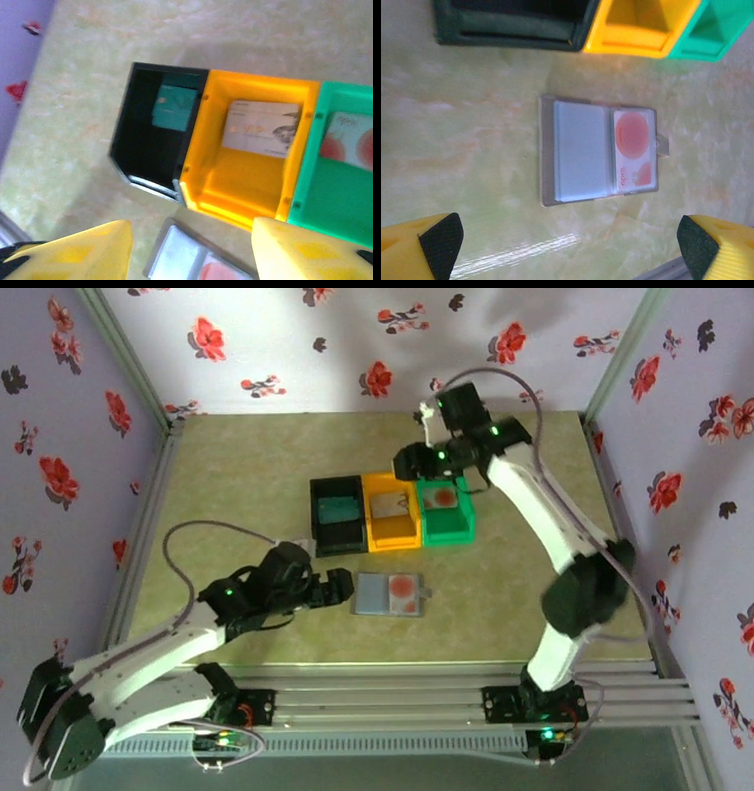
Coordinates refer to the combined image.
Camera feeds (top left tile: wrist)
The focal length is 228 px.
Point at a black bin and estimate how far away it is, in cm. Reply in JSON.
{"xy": [131, 152], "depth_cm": 35.5}
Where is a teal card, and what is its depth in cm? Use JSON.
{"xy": [173, 108], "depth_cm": 36.3}
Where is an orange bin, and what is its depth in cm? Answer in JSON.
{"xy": [233, 192], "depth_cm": 31.5}
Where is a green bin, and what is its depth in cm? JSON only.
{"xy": [332, 198], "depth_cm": 26.4}
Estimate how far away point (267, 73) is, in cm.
32.2
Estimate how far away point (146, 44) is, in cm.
41.9
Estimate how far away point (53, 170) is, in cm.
48.7
